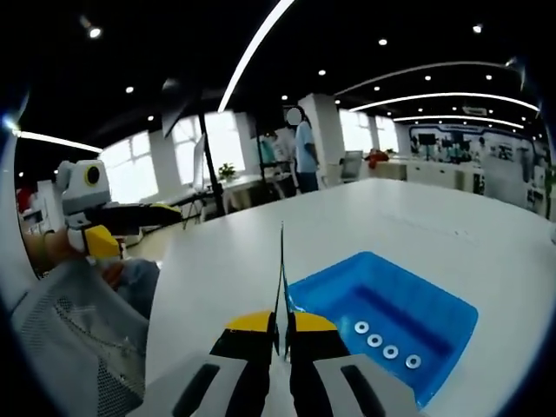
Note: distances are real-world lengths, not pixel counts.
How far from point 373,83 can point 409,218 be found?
4462mm

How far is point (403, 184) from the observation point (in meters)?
0.788

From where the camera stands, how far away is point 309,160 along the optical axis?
2.029 meters

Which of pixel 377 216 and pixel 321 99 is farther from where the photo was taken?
pixel 321 99

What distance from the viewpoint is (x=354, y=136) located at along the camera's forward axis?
477.8 cm

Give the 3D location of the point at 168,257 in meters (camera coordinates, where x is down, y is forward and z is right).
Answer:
(0.092, 0.418, -0.297)

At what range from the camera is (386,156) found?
8.728ft

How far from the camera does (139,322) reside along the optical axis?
18.4cm

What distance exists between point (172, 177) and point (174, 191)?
346 mm

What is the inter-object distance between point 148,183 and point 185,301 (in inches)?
181.05

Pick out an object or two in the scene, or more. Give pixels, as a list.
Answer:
- blue container (434, 334)

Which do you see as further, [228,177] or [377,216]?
[228,177]

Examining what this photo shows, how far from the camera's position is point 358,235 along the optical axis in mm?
371

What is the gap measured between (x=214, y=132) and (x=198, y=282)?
4.501 meters

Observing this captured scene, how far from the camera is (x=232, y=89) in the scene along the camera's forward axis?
260.1 centimetres

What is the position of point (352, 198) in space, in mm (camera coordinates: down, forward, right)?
(-95, 660, 274)

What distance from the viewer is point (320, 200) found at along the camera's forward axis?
0.713 meters

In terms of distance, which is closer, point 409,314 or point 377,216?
point 409,314
